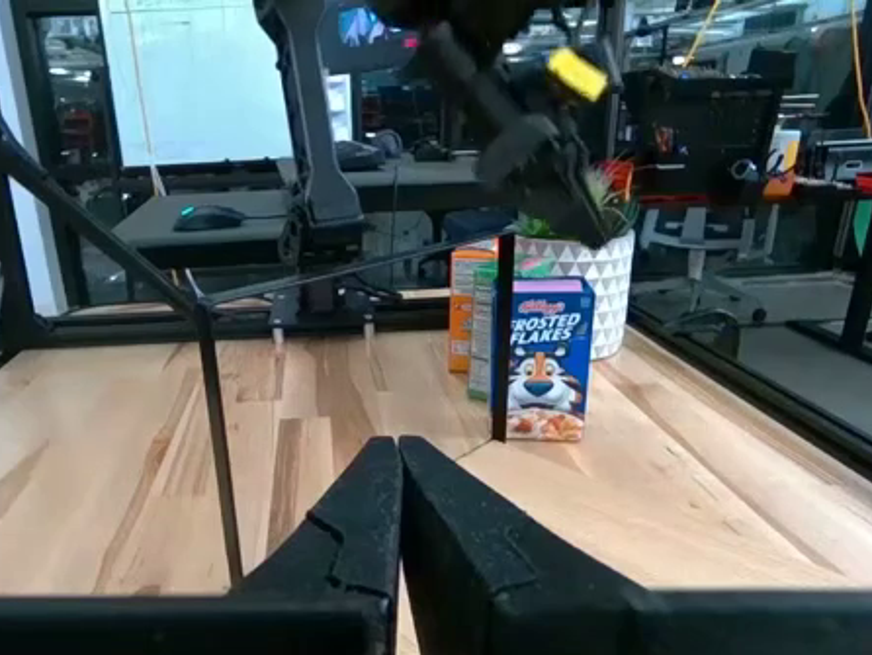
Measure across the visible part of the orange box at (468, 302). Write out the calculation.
True size: about 12.6 cm
Endpoints: (461, 369), (475, 243)
Size in the image = sqrt((475 - 461)^2 + (369 - 243)^2) = 127 px
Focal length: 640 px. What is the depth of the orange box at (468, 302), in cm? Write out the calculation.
Distance from the camera = focal length * true size / size in the image = 640 * 12.6 / 127 = 63.5 cm
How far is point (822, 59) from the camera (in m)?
3.434
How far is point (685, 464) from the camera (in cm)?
46.4
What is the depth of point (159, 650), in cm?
3.5
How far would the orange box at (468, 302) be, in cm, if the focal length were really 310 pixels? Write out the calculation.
Distance from the camera = focal length * true size / size in the image = 310 * 12.6 / 127 = 30.8 cm
